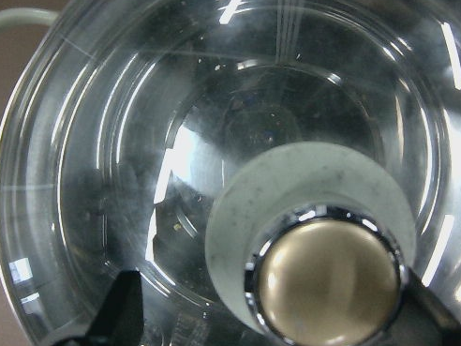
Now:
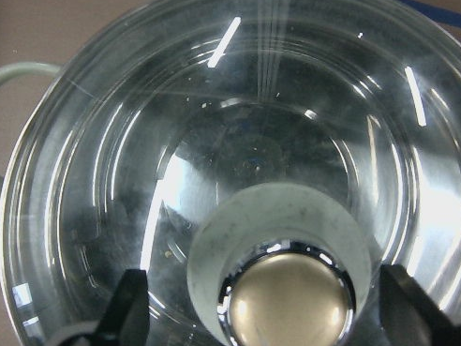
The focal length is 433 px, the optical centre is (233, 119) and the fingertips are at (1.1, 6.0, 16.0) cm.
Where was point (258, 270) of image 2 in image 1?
[290, 240]
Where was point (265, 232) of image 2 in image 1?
[297, 197]
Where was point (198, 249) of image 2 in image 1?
[217, 218]
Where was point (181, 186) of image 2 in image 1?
[191, 155]
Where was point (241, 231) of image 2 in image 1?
[268, 196]
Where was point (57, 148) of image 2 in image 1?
[57, 106]
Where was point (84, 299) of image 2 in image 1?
[87, 272]
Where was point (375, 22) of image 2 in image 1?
out of view
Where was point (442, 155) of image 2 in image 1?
out of view
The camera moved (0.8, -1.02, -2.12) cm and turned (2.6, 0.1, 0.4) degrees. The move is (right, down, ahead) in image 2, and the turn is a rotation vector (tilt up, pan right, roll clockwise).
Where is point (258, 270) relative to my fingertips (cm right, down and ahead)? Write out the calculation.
Match in image 1: (290, 240)
Lens distortion: small
With the camera's turn undone = (290, 240) rotated by (-2.6, -0.1, -0.4) degrees = (291, 261)
Shift in x = 291 - 258 = 33 px
Pixels from centre = 291 - 233 = 58 px
Depth = (focal length * move right - pixels from centre * move ahead) / shift = (433 * 0.8 - 58 * (-2.12)) / 33 = (346.4 - (-122.96)) / 33 = 469.36 / 33 = 14.2 cm
Right of the camera = (x - centre x) * depth / focal length = (258 - 233) * 14.2 / 433 = 0.8 cm
Down from the camera = (y - centre y) * depth / focal length = (270 - 119) * 14.2 / 433 = 5.0 cm
From the fingertips = (right, down, depth) - fingertips = (0.8, 5.0, 14.2) - (1.1, 6.0, 16.0) = (-0.3, -1.0, -1.8) cm
Would the fingertips close on that exact spot? maybe
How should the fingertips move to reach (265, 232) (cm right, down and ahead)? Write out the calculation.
Match in image 1: (297, 197)
Lens distortion: small
With the camera's turn undone = (297, 197) rotated by (-2.6, -0.1, -0.4) degrees = (297, 217)
Shift in x = 297 - 265 = 32 px
Pixels from centre = 297 - 233 = 64 px
Depth = (focal length * move right - pixels from centre * move ahead) / shift = (433 * 0.8 - 64 * (-2.12)) / 32 = (346.4 - (-135.68)) / 32 = 482.08 / 32 = 15.1 cm
Right of the camera = (x - centre x) * depth / focal length = (265 - 233) * 15.1 / 433 = 1.1 cm
Down from the camera = (y - centre y) * depth / focal length = (232 - 119) * 15.1 / 433 = 3.9 cm
From the fingertips = (right, down, depth) - fingertips = (1.1, 3.9, 15.1) - (1.1, 6.0, 16.0) = (0.0, -2.1, -0.9) cm
Would the fingertips close on that exact spot? no
